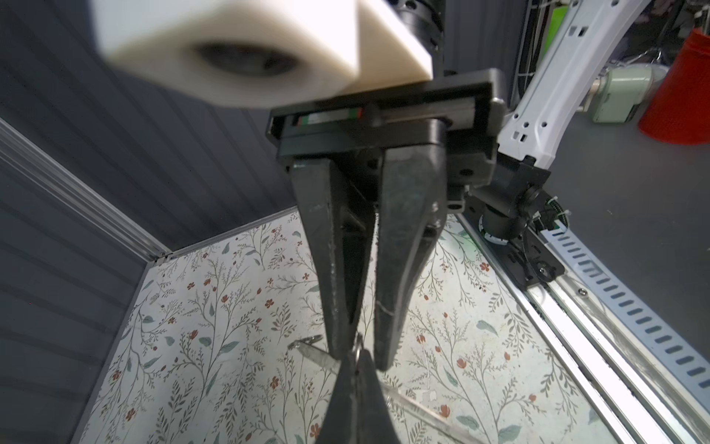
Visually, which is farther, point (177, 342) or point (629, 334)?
point (177, 342)

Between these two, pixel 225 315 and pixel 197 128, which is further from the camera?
pixel 197 128

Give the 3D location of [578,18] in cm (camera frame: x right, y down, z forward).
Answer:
(23.2, -19.8, 25.8)

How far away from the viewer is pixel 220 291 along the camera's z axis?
0.512 meters

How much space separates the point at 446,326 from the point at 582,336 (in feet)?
0.536

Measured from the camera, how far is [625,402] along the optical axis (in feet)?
0.883

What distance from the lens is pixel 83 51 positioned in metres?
0.399

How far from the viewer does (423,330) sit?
365mm

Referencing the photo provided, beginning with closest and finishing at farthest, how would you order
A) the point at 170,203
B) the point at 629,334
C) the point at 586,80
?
the point at 586,80
the point at 629,334
the point at 170,203

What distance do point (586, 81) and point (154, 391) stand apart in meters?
0.724

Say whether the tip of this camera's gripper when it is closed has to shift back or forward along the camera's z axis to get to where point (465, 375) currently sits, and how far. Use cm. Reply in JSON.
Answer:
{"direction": "forward", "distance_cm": 22.4}

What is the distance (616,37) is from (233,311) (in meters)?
0.634

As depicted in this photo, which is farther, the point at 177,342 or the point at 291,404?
the point at 177,342

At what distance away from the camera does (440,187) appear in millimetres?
91

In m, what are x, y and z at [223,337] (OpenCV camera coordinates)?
(-0.234, 0.191, 0.443)

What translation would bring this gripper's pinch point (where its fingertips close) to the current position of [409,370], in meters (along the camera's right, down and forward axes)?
(0.075, 0.137, 0.244)

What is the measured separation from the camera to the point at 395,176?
90 millimetres

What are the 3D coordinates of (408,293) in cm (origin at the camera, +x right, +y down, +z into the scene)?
(2.3, 2.9, 10.8)

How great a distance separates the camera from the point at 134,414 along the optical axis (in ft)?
1.302

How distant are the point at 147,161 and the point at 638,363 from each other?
2.773 feet

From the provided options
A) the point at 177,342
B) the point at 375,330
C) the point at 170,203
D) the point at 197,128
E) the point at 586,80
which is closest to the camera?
the point at 375,330

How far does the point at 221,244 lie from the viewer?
0.602 metres

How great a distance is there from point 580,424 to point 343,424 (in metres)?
0.354

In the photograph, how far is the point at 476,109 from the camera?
9.4cm

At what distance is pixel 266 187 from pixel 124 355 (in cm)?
41.6

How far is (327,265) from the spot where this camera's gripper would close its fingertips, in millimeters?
37

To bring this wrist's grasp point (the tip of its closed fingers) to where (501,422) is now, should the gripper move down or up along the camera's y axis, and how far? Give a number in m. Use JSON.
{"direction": "down", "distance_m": 0.162}
